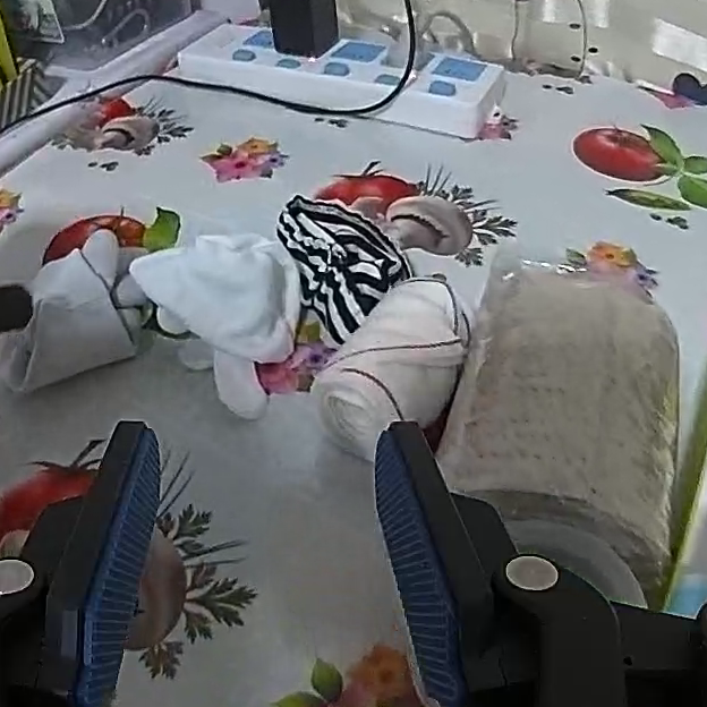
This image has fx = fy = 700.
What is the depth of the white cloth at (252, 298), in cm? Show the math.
Actual span ≈ 5.8 cm
Endpoints: (196, 338), (296, 268)
Apparent span = sqrt((296 - 196)^2 + (338 - 268)^2) = 122 px
Depth = focal length * actual span / apparent span = 700 * 5.8 / 122 = 33.3 cm
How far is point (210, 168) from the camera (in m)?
0.464
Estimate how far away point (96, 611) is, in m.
0.075
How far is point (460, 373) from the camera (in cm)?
27.4
